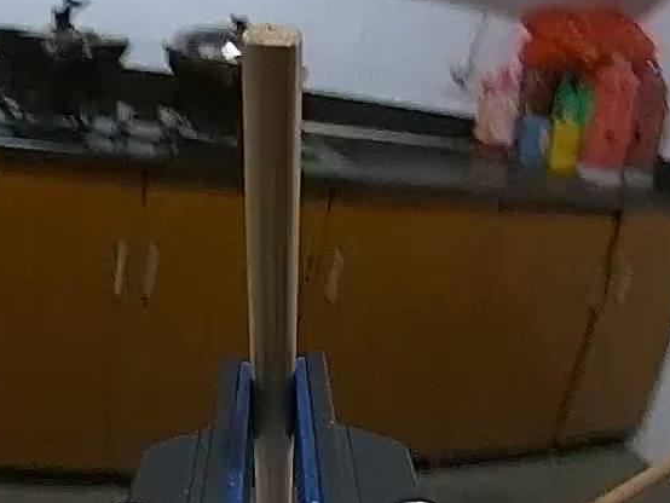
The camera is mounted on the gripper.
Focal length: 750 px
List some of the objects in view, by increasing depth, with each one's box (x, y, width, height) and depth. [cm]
- wooden cabinet: [111, 181, 137, 288], 146.2 cm
- red plastic bag: [520, 6, 135, 68], 204.3 cm

